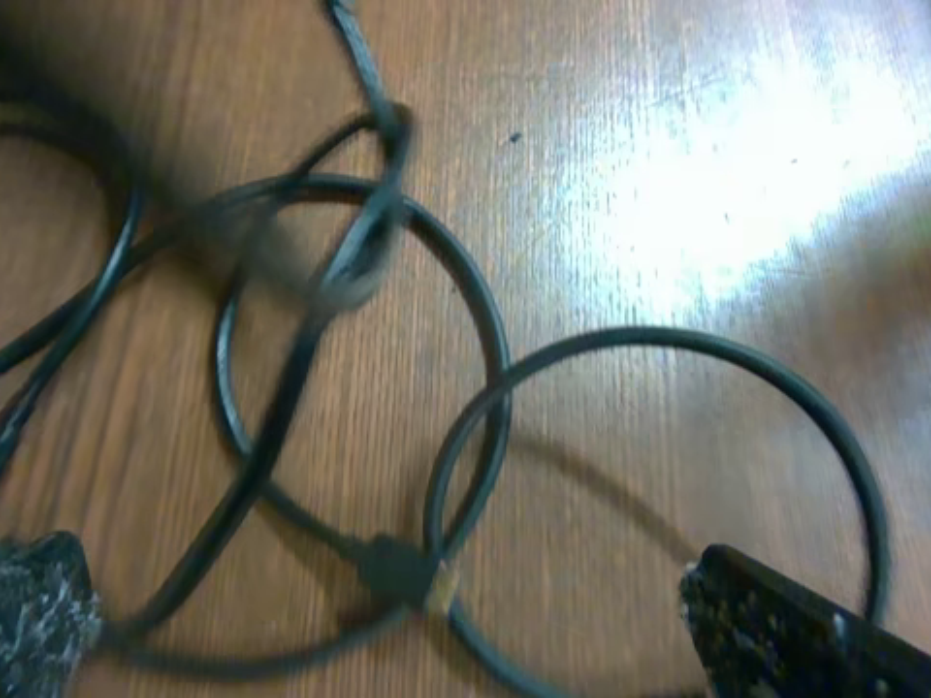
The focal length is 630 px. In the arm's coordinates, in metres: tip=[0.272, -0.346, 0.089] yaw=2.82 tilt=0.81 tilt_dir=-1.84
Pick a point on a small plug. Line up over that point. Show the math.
Small plug: pixel (408, 578)
Where the gripper would land: (418, 576)
Error right in the picture ≈ -0.003 m
Error up in the picture ≈ -0.001 m
Picture right, in the arm's axes = (cos(yaw), sin(yaw)) = (cos(2.82), sin(2.82)) = (-0.949, 0.316)
Picture up, in the arm's axes = (-sin(yaw), cos(yaw)) = (-0.316, -0.949)
Move = error right × picture right + error up × picture up = -0.003 × (-0.949, 0.316) + (-0.001) × (-0.316, -0.949) = (0.003, 0.000) m
Target = tip + move = (0.272, -0.346) + (0.003, 0.000) = (0.275, -0.346) m
Distance to move = √(0.003² + 0.000²) = 0.003 m
Lined up before moving (within 0.02 m)? 0.003 < 0.02, so yes
